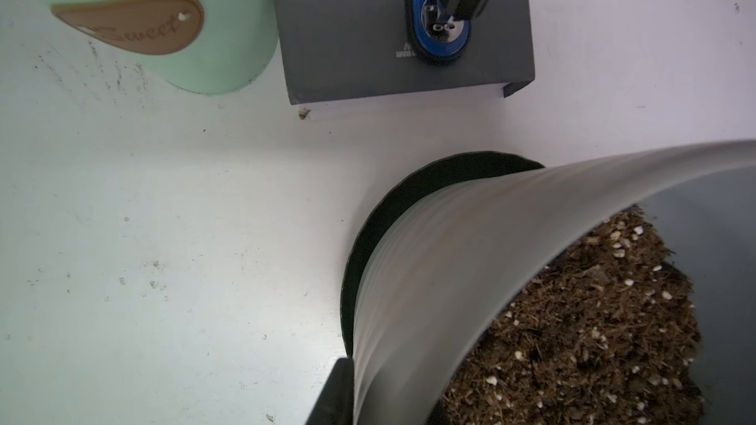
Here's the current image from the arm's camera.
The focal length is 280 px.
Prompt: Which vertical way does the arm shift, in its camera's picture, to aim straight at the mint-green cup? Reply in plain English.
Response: In the picture, up.

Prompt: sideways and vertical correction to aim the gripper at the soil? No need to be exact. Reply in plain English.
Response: Translate 109 millimetres right and 66 millimetres down.

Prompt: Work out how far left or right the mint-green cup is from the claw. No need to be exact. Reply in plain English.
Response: Around 93 millimetres left.

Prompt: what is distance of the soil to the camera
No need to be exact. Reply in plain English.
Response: I'd estimate 158 millimetres.

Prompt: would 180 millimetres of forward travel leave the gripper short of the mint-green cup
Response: no

